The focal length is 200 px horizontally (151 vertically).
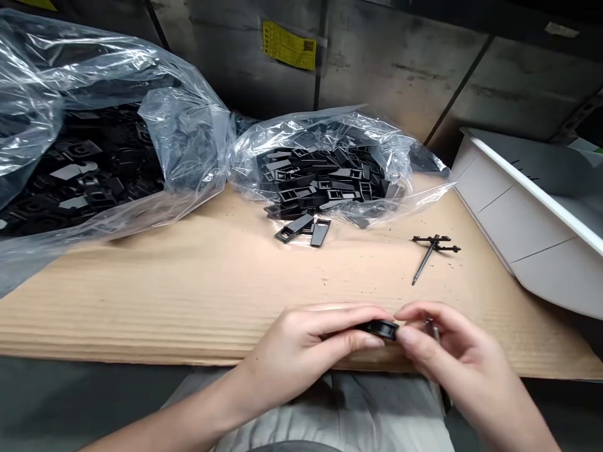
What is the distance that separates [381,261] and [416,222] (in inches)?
4.68

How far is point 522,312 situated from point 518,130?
475 mm

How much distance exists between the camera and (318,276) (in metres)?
0.22

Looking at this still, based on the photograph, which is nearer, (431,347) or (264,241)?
(431,347)

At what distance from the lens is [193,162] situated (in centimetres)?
22.1

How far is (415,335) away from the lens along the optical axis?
11.7 centimetres

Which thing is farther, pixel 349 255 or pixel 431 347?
pixel 349 255

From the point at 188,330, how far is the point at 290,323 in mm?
107

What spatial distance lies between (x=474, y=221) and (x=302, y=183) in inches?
11.96

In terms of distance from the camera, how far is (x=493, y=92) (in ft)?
0.98

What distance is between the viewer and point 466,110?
1.097 feet

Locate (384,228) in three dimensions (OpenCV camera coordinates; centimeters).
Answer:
(12.3, 0.4, 27.6)

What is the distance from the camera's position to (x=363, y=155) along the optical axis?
0.36 metres

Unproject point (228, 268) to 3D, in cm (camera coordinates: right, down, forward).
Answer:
(-7.2, 5.9, 23.2)

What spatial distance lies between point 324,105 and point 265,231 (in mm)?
386

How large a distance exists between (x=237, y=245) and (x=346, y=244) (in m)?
0.13

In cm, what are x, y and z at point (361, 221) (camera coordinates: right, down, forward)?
(8.7, -0.8, 27.7)

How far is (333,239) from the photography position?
0.26 meters

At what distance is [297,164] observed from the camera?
12.50 inches

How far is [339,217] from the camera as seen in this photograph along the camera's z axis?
0.943ft
